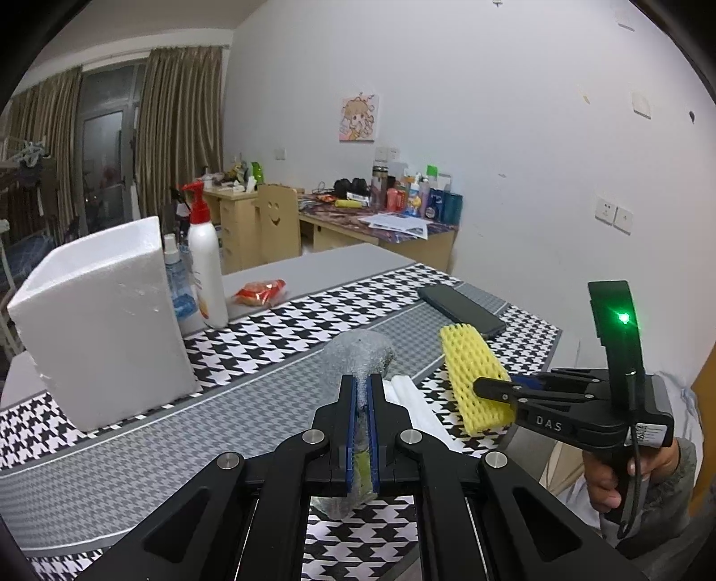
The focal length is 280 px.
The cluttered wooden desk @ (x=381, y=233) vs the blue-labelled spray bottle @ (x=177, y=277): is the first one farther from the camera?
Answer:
yes
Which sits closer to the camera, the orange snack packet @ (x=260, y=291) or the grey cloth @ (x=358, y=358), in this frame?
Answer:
grey cloth
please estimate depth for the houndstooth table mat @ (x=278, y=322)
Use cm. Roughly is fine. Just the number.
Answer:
38
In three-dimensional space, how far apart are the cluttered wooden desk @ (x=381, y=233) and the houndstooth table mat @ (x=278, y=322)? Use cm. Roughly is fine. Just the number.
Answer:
58
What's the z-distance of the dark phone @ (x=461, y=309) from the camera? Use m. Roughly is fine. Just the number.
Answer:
0.44
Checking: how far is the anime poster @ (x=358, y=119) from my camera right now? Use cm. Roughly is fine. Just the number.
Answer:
135
